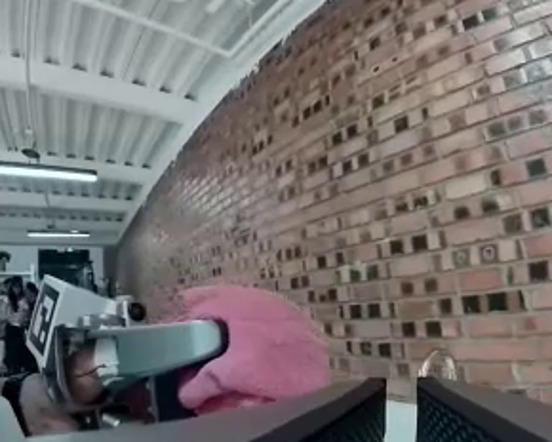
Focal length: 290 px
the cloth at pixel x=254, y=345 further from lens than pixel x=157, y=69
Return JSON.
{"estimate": false}

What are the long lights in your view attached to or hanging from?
The white ceiling

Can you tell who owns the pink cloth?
No, the photo can't show that.

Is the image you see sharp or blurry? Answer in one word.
Blurry

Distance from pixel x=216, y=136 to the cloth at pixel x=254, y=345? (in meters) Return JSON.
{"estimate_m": 1.94}

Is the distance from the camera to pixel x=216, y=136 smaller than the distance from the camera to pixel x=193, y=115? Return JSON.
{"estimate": true}

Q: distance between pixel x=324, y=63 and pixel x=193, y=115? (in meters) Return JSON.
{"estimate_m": 1.65}

